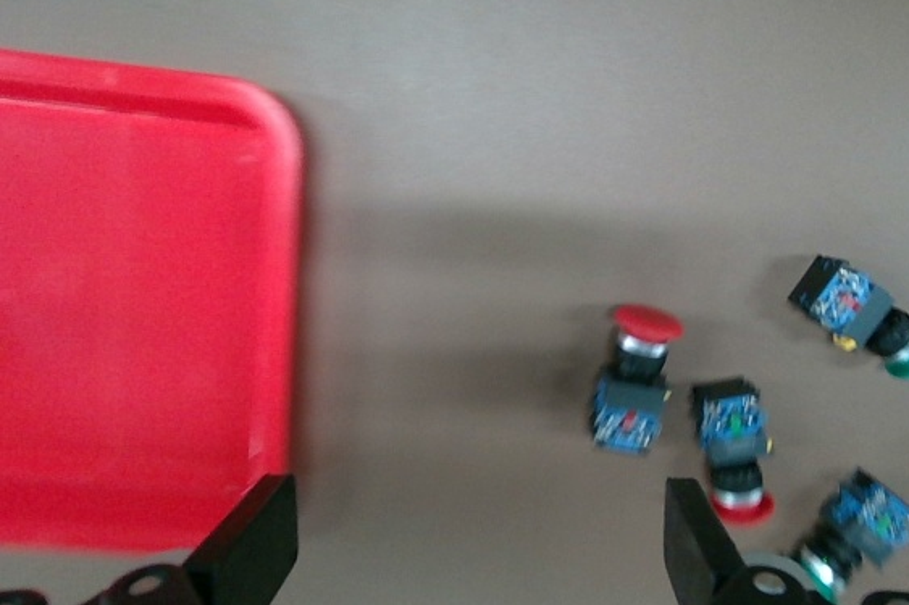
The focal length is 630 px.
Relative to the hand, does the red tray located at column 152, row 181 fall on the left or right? left
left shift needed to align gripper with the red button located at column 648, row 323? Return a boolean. false
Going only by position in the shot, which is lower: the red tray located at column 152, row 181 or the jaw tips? the jaw tips
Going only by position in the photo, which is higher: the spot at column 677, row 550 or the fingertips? the fingertips
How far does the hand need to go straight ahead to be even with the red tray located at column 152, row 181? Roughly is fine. ~19cm
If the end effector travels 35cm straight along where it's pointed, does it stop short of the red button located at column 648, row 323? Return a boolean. false
